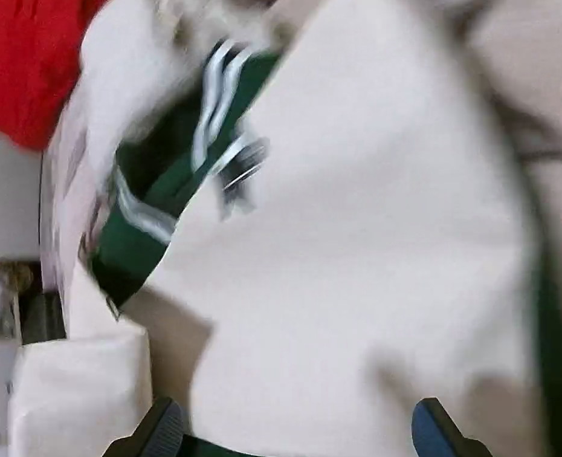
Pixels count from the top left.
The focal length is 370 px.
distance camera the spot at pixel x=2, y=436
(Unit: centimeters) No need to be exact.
It's about 104 centimeters away.
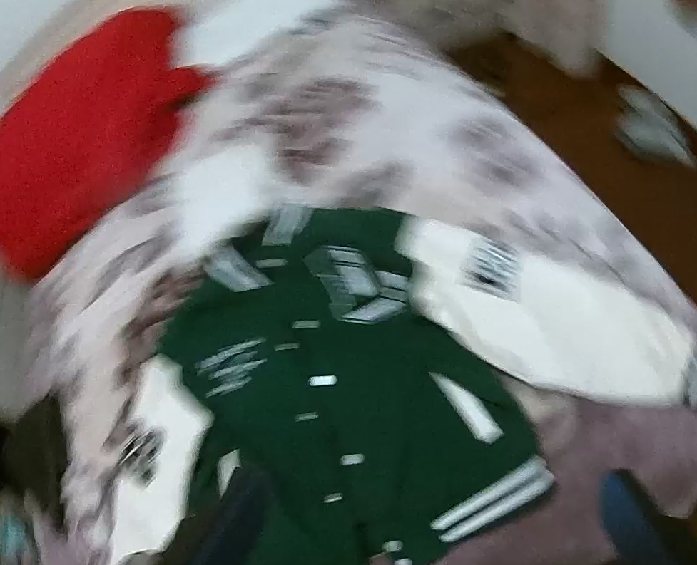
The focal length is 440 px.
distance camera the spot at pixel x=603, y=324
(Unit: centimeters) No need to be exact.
It's about 50 centimeters away.
